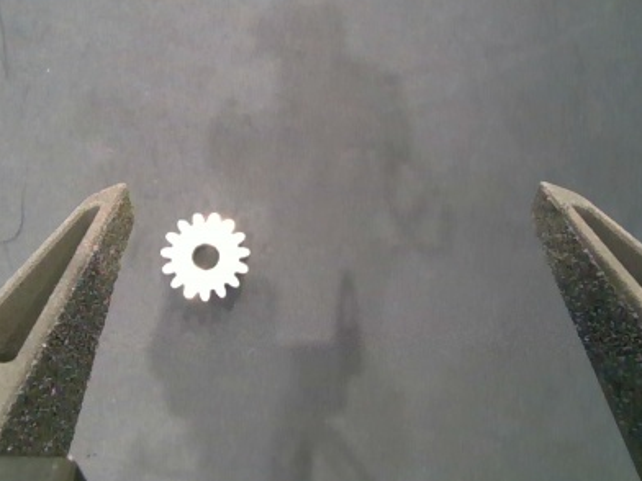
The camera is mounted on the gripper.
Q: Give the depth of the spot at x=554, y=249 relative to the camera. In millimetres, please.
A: 122 millimetres
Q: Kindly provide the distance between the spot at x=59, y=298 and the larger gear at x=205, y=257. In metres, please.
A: 0.224 metres
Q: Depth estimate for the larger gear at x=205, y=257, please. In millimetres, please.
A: 309 millimetres
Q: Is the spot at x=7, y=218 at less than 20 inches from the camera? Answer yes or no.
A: yes
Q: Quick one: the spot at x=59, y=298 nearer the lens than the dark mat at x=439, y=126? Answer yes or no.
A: yes
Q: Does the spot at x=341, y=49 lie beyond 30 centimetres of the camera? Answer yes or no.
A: yes
